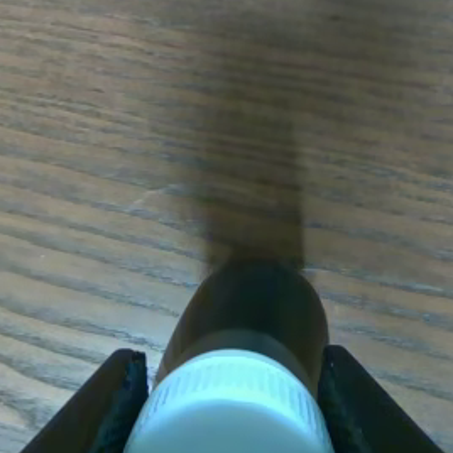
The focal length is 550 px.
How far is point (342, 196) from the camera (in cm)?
18.1
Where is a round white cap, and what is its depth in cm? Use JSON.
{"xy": [230, 428], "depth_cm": 6.7}
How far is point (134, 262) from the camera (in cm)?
18.6
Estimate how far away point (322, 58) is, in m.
0.184
